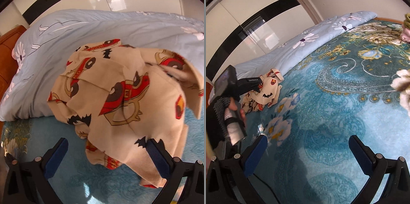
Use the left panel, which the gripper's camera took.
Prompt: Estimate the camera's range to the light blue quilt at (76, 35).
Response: Estimated at 21.6 centimeters.

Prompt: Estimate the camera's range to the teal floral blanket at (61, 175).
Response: Estimated at 10.3 centimeters.

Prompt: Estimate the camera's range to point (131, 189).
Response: Estimated at 7.0 centimeters.

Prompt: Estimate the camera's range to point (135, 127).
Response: Estimated at 8.3 centimeters.

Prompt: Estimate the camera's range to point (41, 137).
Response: Estimated at 15.2 centimeters.

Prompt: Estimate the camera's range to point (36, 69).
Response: Estimated at 24.2 centimeters.

